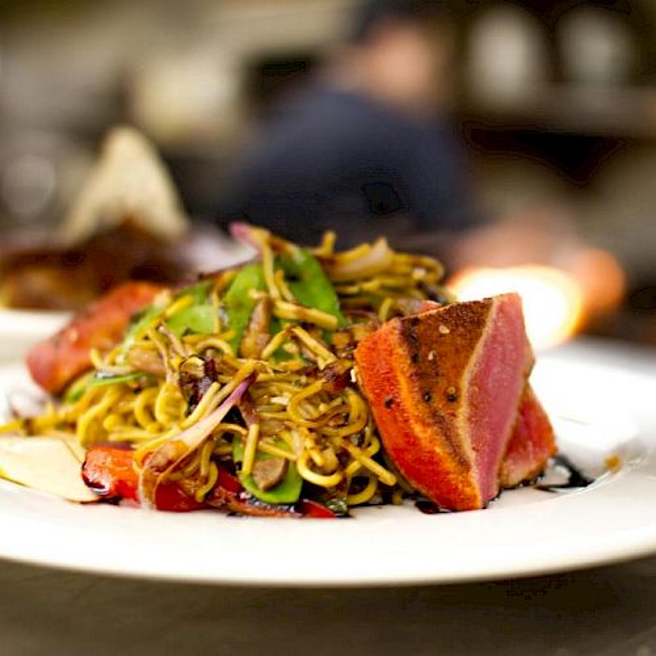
closest to lens, pixel column 357, row 328 or the dark blue shirt = pixel column 357, row 328
pixel column 511, row 490 vs pixel column 475, row 12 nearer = pixel column 511, row 490
pixel column 651, row 172 z distance from camera = 423 cm
estimated 3D distance, the dark blue shirt seen at column 348, row 169 to pixel column 651, row 172 = 76 cm
pixel column 357, row 328–pixel column 511, row 490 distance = 16 cm
